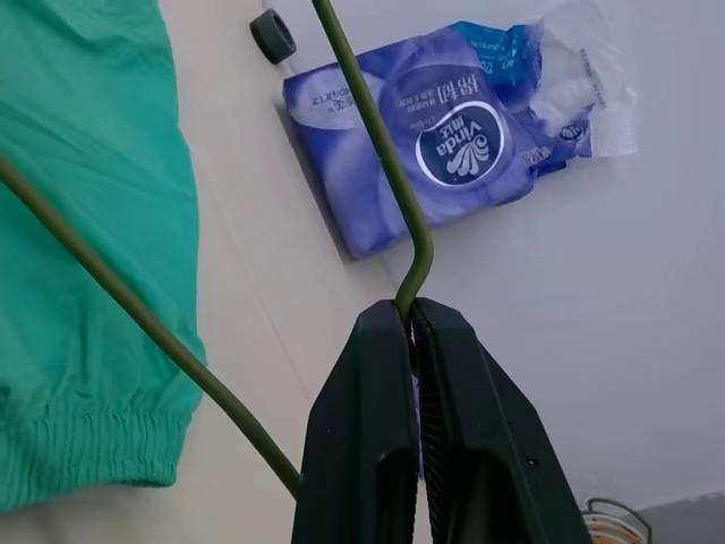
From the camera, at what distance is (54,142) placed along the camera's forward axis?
224mm

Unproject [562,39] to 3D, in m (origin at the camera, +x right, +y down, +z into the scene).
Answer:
(0.274, -0.310, 0.589)

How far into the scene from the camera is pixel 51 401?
15.6cm

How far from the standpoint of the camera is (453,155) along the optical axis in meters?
0.559

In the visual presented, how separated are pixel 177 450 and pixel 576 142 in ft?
2.006

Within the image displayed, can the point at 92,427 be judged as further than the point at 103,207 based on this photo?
No

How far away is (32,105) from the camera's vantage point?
0.222 m

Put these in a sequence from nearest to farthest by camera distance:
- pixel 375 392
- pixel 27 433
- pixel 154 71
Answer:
pixel 375 392 → pixel 27 433 → pixel 154 71

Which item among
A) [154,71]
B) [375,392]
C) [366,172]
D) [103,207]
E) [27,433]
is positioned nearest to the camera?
[375,392]

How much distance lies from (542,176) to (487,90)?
0.506ft

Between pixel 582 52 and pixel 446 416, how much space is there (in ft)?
2.212

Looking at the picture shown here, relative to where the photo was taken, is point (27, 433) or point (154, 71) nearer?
point (27, 433)

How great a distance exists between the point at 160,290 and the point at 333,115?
0.380 metres

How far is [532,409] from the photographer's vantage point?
0.224 ft

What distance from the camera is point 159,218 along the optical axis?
26.7cm

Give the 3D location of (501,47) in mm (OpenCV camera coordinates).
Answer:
(194, -302, 596)

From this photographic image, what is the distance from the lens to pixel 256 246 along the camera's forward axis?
37.7 centimetres

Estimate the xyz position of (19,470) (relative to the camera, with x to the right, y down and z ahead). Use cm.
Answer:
(-10.7, 6.3, 14.0)

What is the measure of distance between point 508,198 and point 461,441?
0.559 metres

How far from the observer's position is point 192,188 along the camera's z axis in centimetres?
31.0

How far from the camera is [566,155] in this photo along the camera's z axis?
604mm

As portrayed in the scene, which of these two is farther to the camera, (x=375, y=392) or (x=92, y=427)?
(x=92, y=427)

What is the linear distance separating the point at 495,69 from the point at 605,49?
0.147 meters
